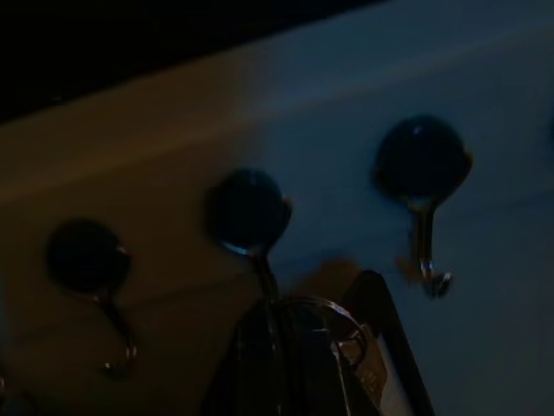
**Find the depth of pixel (x=256, y=287). Tell me briefly.**
Close to 4.7 inches.

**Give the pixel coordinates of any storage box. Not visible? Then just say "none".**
none

**Locate a hook and estimate the distance from the camera (inches). Not visible? Then just say "none".**
(x=255, y=217), 4.5 inches

**How far does pixel (x=295, y=285) sit from pixel (x=313, y=336)? Answer in a sentence.**
That's roughly 1.1 inches.

